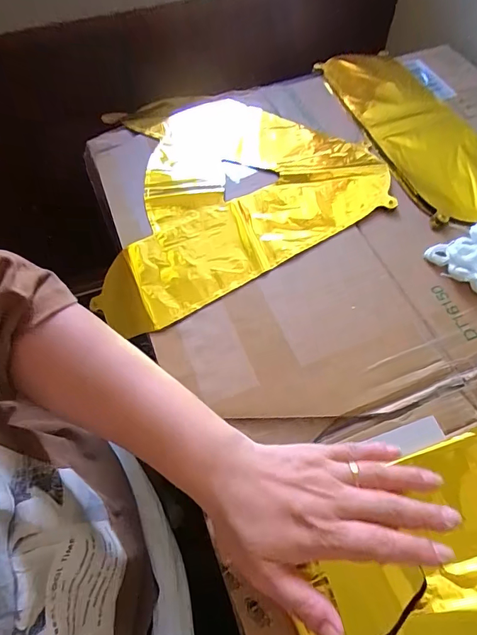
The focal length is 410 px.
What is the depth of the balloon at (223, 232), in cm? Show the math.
Edge pixels: (92, 309), (381, 159)
Actual span ≈ 39.7 cm
Span in the image = √((381 − 92)² + (309 − 159)²) = 326 px
Distance from the camera = focal length × actual span ÷ span in the image = 410 × 39.7 ÷ 326 = 49.9 cm
